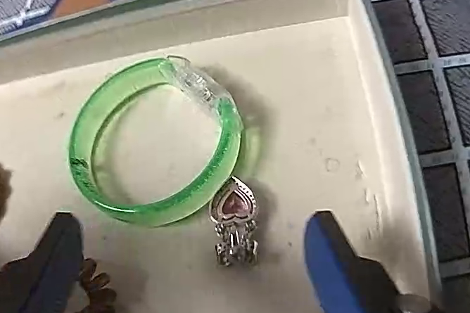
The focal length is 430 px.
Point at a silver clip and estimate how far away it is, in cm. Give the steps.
Location: (236, 204)
Endpoints: (232, 176), (234, 263)
Span in pixels = √((234 - 232)² + (263 - 176)²) = 87 px
True span ≈ 3.2 cm
Depth = focal length · true span / span in pixels = 430 · 3.2 / 87 = 15.8 cm
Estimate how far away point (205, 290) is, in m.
0.15
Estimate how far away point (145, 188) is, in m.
0.18
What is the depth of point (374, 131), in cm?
15.7
